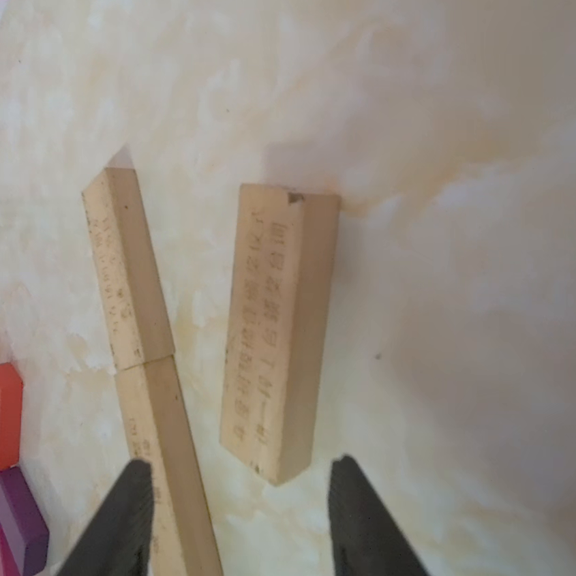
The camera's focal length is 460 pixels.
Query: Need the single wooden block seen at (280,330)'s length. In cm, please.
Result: I'd put the single wooden block seen at (280,330) at 7.5 cm.
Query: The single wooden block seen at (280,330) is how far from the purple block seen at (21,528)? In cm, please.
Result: Estimated: 26.5 cm.
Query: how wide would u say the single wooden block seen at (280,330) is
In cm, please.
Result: I'd estimate 2.8 cm.
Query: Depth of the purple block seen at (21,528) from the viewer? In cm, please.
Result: About 28.5 cm from the camera.
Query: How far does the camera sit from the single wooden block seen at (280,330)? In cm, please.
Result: I'd estimate 12.1 cm.
